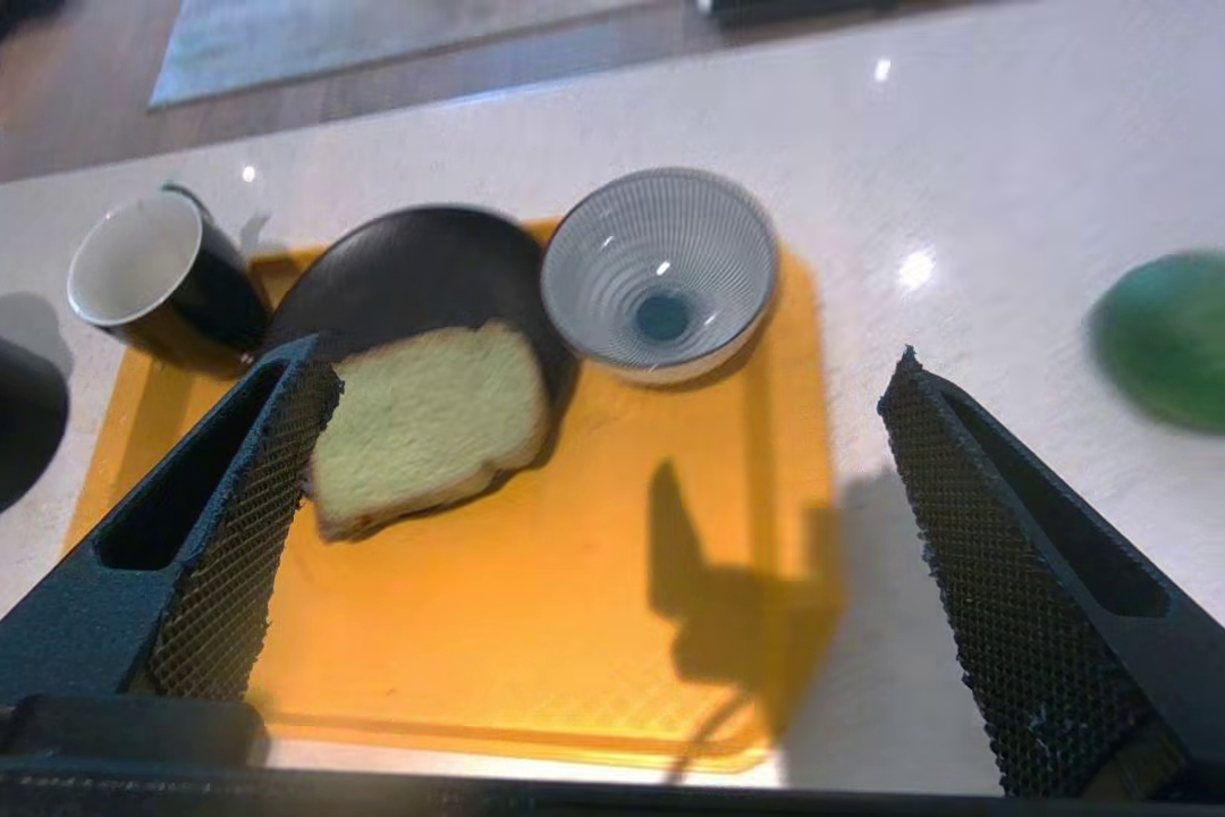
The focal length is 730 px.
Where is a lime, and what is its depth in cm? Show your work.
Position in the image: (1183, 342)
Endpoints: (1175, 254), (1175, 426)
Size in the image = 426 - 254 = 172 px
Physical size ≈ 7.4 cm
Depth = focal length · physical size / size in the image = 730 · 7.4 / 172 = 31.4 cm
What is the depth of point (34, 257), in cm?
58.8
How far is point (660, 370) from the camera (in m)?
0.35
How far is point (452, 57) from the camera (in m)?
1.82
